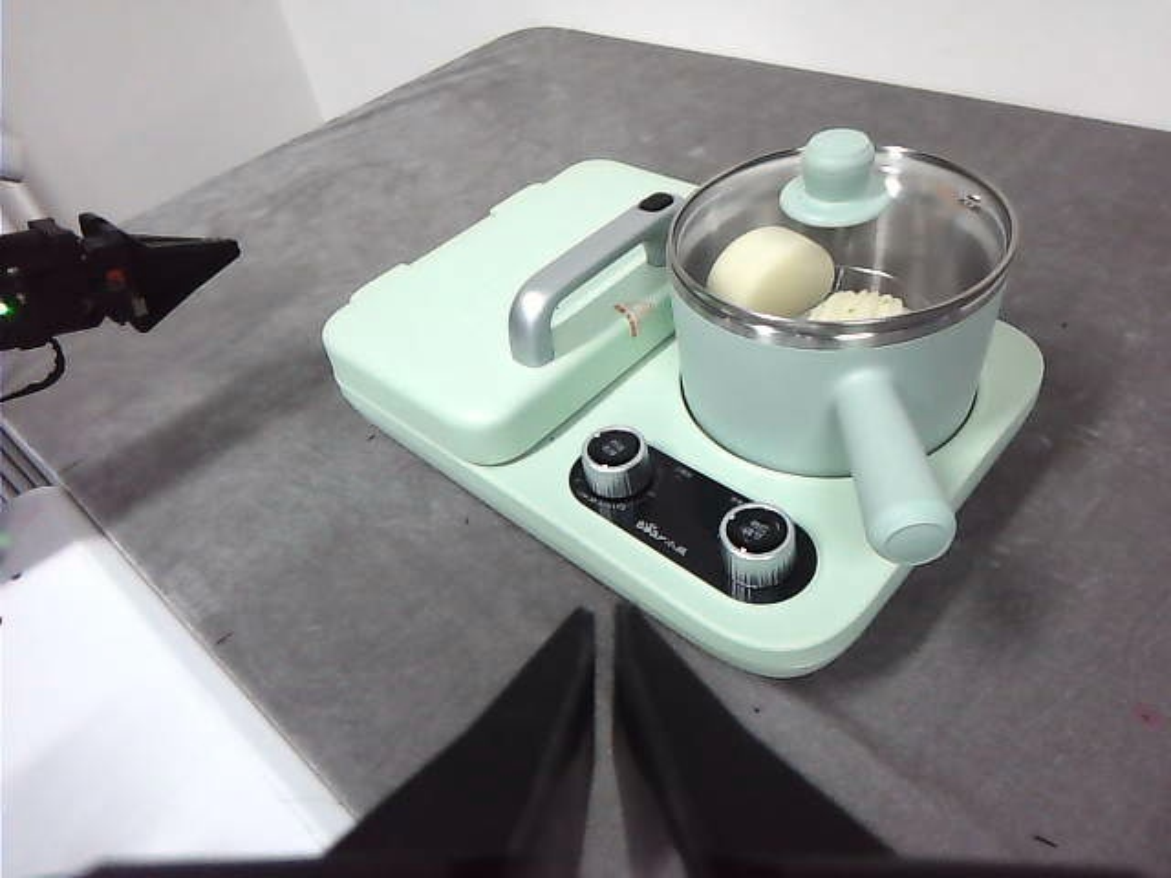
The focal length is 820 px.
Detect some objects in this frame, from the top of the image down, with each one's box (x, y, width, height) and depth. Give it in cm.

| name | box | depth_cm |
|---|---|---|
| glass pot lid | [668, 130, 349, 218] | 40.6 |
| mint green electric cooker | [324, 132, 719, 545] | 40.1 |
| mint green pot | [666, 132, 351, 433] | 34.1 |
| cream-colored round food | [706, 227, 128, 89] | 41.1 |
| cream-colored round food | [805, 291, 103, 31] | 38.7 |

